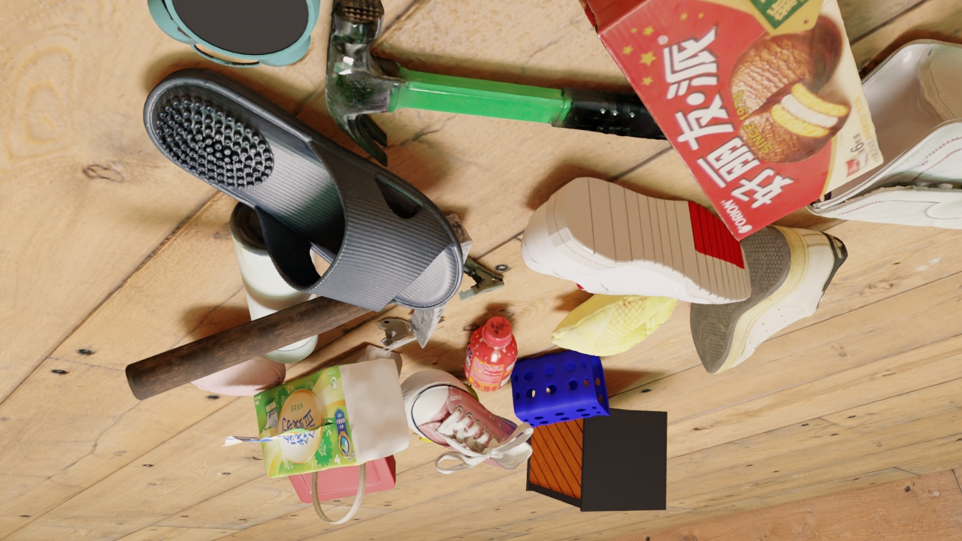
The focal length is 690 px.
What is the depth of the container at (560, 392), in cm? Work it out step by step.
Edges: (512, 394), (605, 380)
Physical span across the view ~ 12.8 cm
Apparent span = sqrt((605 - 512)**2 + (394 - 380)**2) = 94 px
Depth = focal length * physical span / apparent span = 690 * 12.8 / 94 = 94.0 cm
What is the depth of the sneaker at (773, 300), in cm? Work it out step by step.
Edges: (693, 344), (842, 242)
Physical span across the view ~ 19.8 cm
Apparent span = sqrt((842 - 693)**2 + (344 - 242)**2) = 181 px
Depth = focal length * physical span / apparent span = 690 * 19.8 / 181 = 75.5 cm
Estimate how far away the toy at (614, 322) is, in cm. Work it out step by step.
Edges: (551, 341), (677, 301)
Physical span across the view ~ 15.2 cm
Apparent span = sqrt((677 - 551)**2 + (341 - 301)**2) = 132 px
Depth = focal length * physical span / apparent span = 690 * 15.2 / 132 = 79.5 cm
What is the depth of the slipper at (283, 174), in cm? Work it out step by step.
Edges: (144, 109), (457, 291)
Physical span across the view ~ 25.6 cm
Apparent span = sqrt((457 - 144)**2 + (291 - 109)**2) = 362 px
Depth = focal length * physical span / apparent span = 690 * 25.6 / 362 = 48.8 cm
